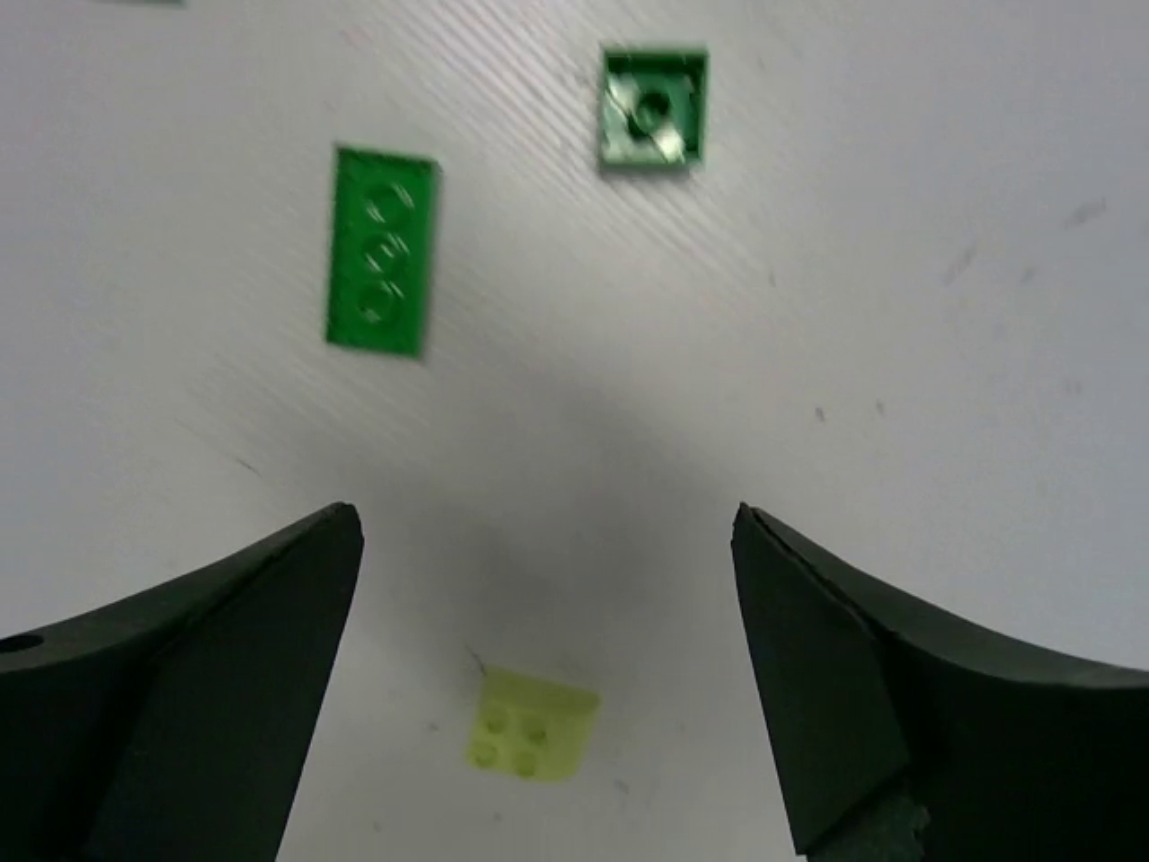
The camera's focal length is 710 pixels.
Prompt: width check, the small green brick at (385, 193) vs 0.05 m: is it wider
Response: No

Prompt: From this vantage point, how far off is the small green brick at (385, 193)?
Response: 0.228 m

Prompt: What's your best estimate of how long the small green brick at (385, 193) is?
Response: 0.063 m

